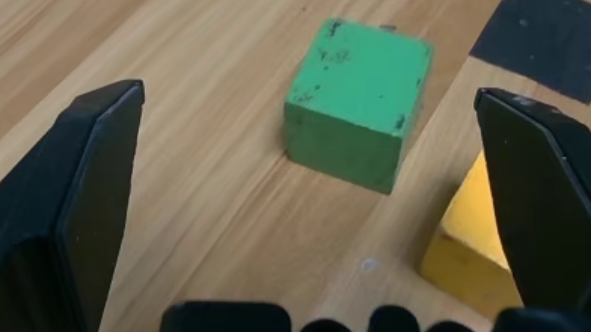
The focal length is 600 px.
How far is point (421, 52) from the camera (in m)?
0.200
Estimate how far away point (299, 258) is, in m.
0.199
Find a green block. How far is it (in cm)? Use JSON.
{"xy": [361, 100], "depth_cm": 19.1}
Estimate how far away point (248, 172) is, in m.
0.222
